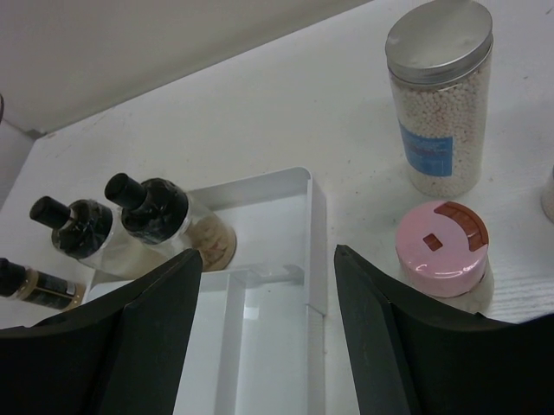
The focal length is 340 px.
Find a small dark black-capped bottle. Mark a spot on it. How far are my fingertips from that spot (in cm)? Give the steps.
Where the fingertips would meet: pixel (267, 254), depth: about 14.9 cm
Small dark black-capped bottle: pixel (162, 215), depth: about 28.7 cm
Ahead = object depth - fingertip depth = 28.7 - 14.9 = 13.8 cm
Right of the fingertips: about -9.3 cm
Down from the fingertips: about -1.5 cm
Distance = sqrt(ahead^2 + right^2 + down^2) = sqrt(13.8^2 + (-9.3)^2 + (-1.5)^2) = 16.7 cm
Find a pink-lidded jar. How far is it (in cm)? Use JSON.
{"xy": [441, 235], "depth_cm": 18.2}
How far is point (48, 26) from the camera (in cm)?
55.6
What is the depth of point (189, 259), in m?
0.132
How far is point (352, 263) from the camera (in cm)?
11.9
